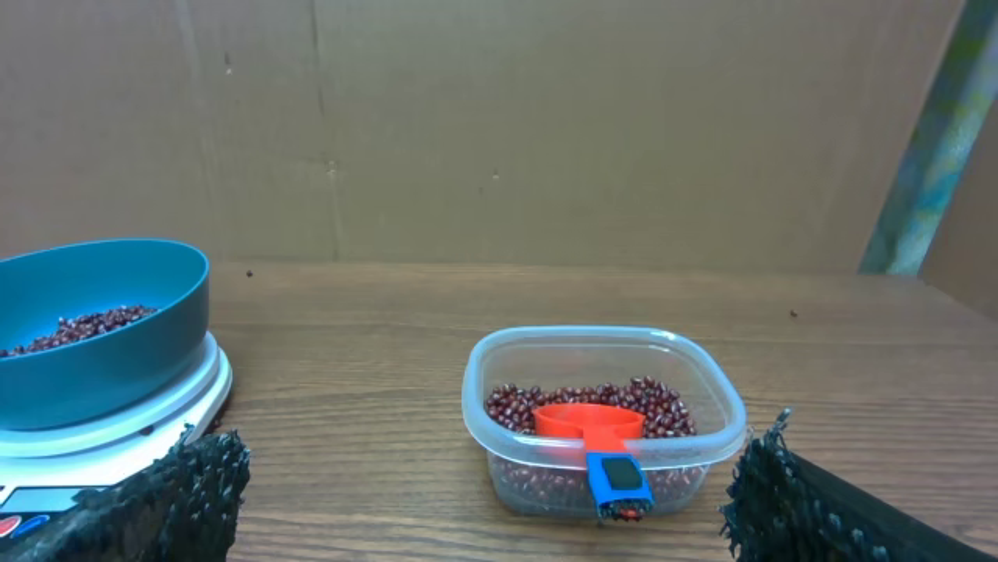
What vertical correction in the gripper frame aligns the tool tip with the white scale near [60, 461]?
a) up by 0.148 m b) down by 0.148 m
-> b
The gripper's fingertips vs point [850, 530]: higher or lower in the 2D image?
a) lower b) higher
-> b
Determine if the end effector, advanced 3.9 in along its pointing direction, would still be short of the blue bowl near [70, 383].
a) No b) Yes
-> b
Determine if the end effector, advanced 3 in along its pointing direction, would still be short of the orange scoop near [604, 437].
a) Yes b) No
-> a
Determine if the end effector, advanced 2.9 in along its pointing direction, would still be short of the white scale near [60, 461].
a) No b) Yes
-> b
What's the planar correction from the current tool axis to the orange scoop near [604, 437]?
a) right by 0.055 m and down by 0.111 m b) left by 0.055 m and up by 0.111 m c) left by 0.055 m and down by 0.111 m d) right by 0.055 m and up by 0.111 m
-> a
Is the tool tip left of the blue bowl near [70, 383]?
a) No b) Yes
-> a
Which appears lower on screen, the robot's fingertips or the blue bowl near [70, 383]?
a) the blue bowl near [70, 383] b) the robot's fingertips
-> b
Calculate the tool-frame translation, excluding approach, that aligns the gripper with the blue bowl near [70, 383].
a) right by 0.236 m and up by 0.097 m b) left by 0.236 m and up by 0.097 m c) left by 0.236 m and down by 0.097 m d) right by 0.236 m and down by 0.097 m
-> c
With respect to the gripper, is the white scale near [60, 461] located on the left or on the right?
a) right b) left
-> b
